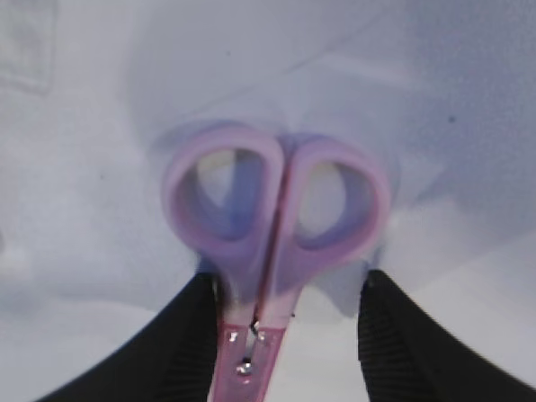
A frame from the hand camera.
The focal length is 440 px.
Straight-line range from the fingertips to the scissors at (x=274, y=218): 2.5cm.
